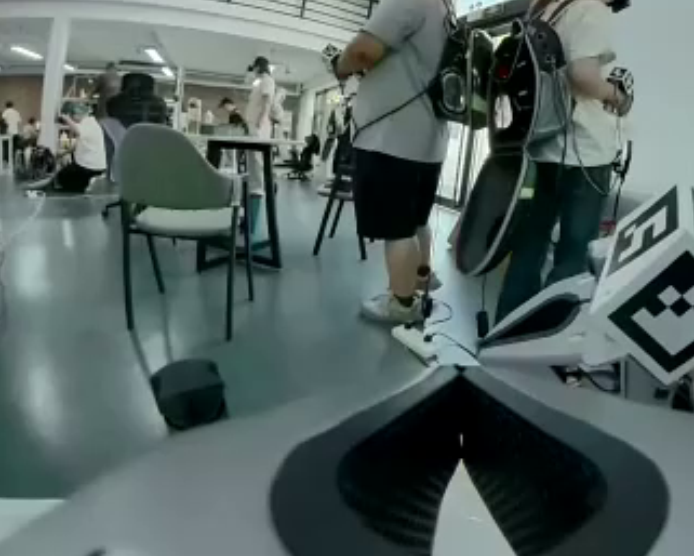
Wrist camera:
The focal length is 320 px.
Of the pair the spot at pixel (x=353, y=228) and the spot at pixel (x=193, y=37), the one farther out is the spot at pixel (x=193, y=37).
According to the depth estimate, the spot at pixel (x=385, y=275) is 2.10 meters from the camera.
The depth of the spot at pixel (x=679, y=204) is 0.10 meters.
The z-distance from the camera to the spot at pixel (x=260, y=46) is 5.06 meters.
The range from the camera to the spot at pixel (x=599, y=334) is 0.16 meters.
